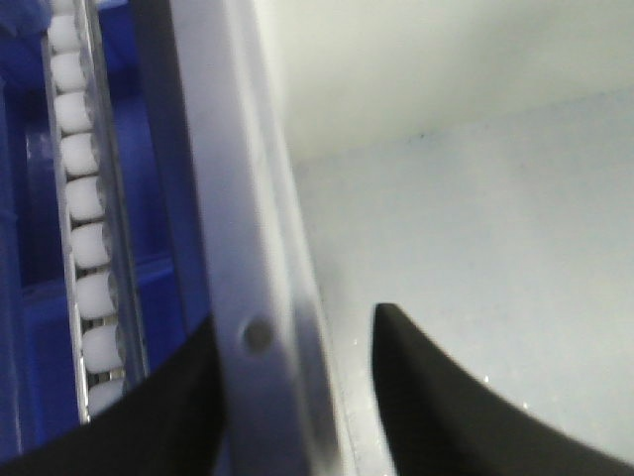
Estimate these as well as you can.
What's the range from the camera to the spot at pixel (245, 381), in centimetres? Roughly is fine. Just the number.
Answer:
9
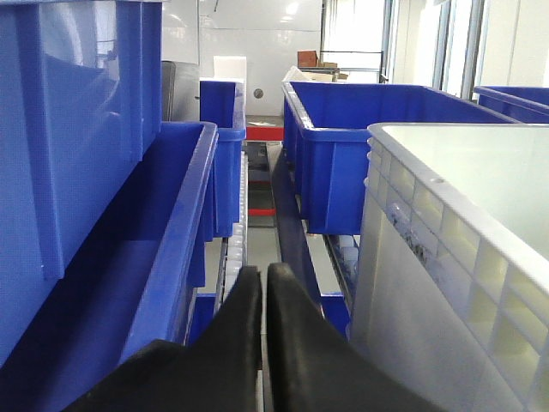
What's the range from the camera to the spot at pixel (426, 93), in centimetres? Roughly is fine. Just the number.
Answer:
97
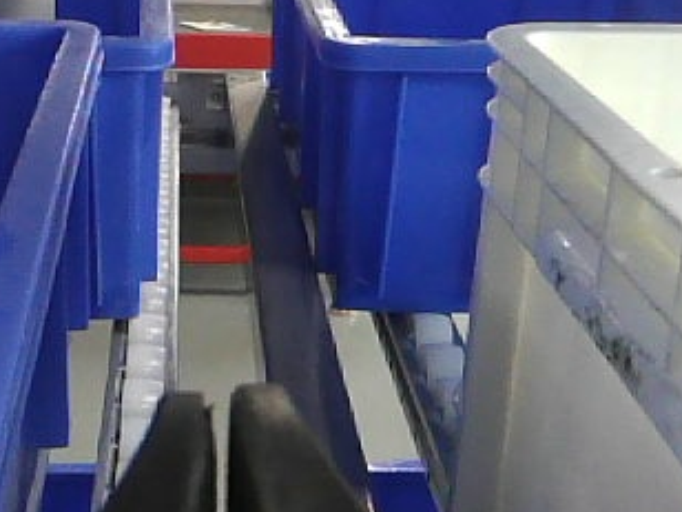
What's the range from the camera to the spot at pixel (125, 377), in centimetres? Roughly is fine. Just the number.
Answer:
57
